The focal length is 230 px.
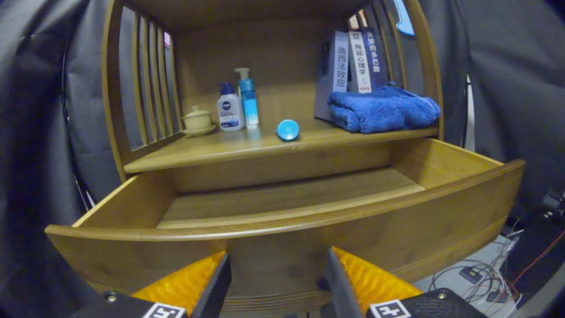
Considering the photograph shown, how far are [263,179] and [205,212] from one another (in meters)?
0.15

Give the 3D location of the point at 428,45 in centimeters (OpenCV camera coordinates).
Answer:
(26.1, -23.6, 29.8)

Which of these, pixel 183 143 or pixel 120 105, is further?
pixel 183 143

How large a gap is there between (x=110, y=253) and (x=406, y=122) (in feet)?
1.41

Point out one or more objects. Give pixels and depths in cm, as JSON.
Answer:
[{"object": "blue pump bottle", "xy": [248, 99], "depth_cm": 57.8}, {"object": "countertop", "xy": [219, 151], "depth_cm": 32.5}, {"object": "folded blue towel", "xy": [383, 109], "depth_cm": 32.8}, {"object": "small lidded cup", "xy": [197, 120], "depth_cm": 55.0}]

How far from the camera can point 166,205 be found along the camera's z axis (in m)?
0.40

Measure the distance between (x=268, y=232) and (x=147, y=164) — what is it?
268mm

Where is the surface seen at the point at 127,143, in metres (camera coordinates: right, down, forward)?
(-0.259, -0.033, 0.322)

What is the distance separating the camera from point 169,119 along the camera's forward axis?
0.53m

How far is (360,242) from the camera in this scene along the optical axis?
5.91 inches

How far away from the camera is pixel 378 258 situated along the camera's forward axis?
0.16 meters

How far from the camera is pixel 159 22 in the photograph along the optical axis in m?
0.44

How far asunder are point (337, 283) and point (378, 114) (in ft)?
0.98

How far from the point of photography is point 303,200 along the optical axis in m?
0.40

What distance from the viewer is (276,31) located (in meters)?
0.59

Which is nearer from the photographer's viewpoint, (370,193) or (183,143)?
(370,193)

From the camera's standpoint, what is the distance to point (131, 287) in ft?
0.49

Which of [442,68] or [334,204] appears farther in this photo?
[442,68]
